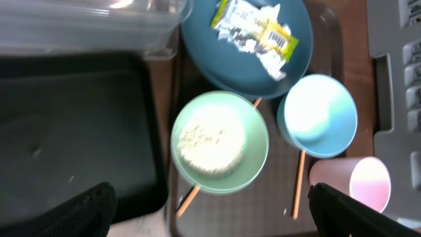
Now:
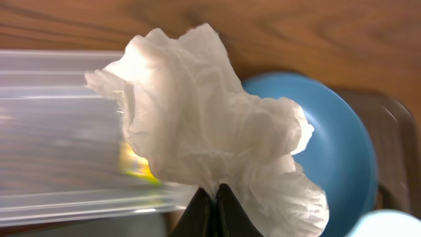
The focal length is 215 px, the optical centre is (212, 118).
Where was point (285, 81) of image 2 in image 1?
out of view
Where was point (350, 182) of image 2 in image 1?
[293, 56]
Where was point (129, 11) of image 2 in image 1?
out of view
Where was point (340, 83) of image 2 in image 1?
out of view
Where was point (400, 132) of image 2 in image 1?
[330, 34]
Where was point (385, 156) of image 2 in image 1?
[318, 51]
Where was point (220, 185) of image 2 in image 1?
on the gripper
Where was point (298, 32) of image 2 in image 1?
out of view
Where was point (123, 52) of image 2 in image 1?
out of view
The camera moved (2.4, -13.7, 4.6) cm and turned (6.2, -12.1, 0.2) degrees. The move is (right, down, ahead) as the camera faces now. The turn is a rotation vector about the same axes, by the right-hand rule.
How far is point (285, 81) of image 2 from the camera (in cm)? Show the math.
In image 1: out of view, so can't triangulate
Estimated depth ≈ 25.9 cm
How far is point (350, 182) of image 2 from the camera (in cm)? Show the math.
In image 1: (293, 56)
Lens distortion: small
With the camera's turn undone = (293, 56) rotated by (-6.2, 12.1, -0.2) degrees = (347, 75)
Shift in y = 75 − 182 = -107 px
Pixels from centre = 75 − 118 = -43 px
Depth = (focal length × move down − pixels from centre × move ahead) / shift = (215 × (-13.7) − (-43) × 4.6) / (-107) = (-2945.5 − (-197.8)) / (-107) = -2747.7 / (-107) = 25.7 cm
